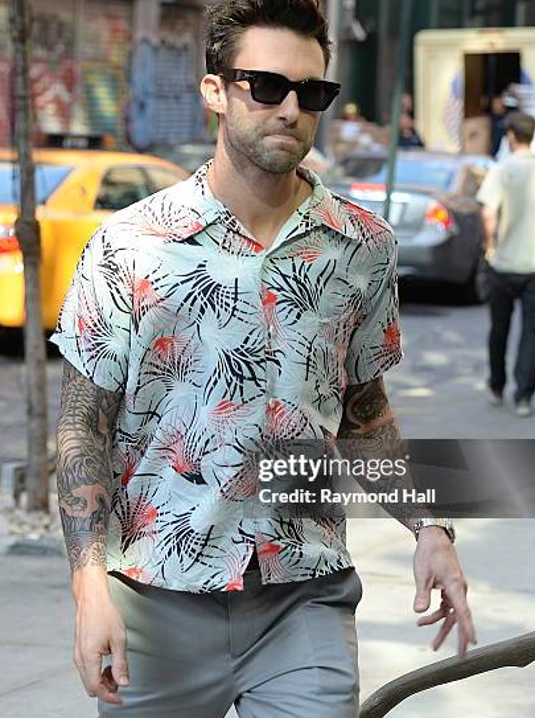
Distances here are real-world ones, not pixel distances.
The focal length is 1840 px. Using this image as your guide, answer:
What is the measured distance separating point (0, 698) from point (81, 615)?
276 centimetres

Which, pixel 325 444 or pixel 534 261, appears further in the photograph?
pixel 534 261

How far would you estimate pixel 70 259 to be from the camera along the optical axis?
13.4 metres

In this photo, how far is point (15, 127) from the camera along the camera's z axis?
8.17 m

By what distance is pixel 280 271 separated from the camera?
3.05 m

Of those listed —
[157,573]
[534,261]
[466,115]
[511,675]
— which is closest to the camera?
[157,573]

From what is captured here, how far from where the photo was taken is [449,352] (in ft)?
47.8

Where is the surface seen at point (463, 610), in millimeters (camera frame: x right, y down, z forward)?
(321, 413, 3026)

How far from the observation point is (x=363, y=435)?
3.28 meters

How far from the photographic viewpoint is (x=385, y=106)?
42.4m

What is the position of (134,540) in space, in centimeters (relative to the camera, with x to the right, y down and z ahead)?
(-22, 30, 304)

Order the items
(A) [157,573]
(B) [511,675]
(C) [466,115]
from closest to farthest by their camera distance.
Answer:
(A) [157,573] → (B) [511,675] → (C) [466,115]

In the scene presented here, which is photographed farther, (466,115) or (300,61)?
(466,115)

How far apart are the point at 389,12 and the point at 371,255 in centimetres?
4015

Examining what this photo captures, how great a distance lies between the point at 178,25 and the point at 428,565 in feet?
98.4

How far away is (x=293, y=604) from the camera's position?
3.06 meters

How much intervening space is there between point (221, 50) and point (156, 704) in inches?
42.8

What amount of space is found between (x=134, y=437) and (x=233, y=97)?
0.59 meters

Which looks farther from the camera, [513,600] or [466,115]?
[466,115]

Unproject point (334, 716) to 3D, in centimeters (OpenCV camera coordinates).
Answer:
(11, 57, 297)

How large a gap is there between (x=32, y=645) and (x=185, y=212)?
338 cm

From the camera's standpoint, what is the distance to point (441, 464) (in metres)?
3.21

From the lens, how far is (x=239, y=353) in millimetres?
3002
